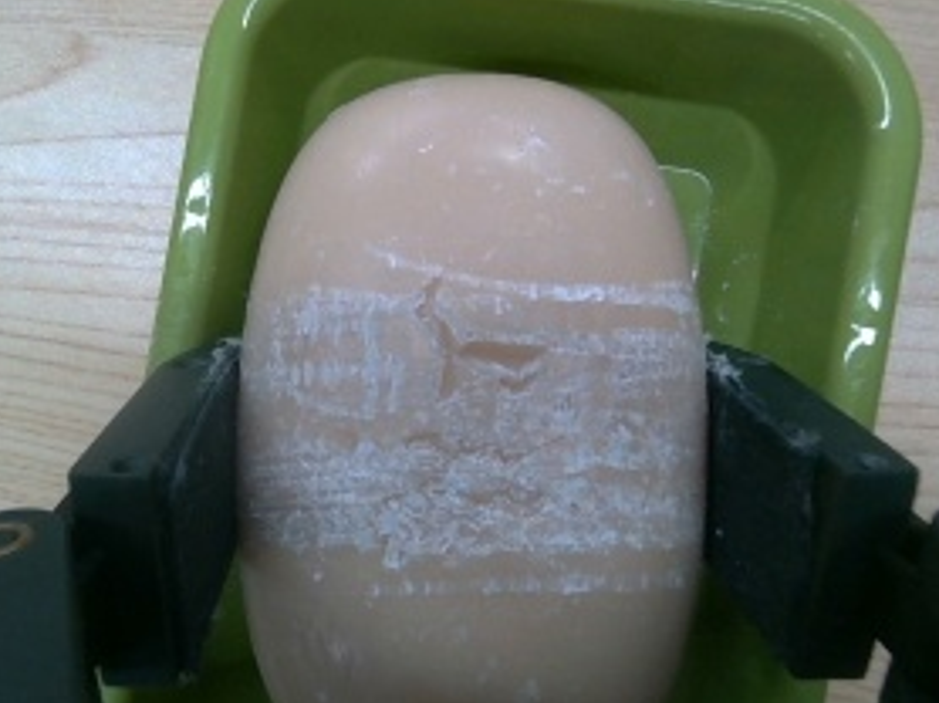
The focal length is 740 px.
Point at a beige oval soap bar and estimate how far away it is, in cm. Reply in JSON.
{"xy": [474, 407], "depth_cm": 7.3}
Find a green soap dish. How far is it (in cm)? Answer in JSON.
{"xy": [738, 62], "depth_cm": 9.5}
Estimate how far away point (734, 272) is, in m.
0.11
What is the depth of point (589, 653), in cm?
7.2
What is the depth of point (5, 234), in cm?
13.5
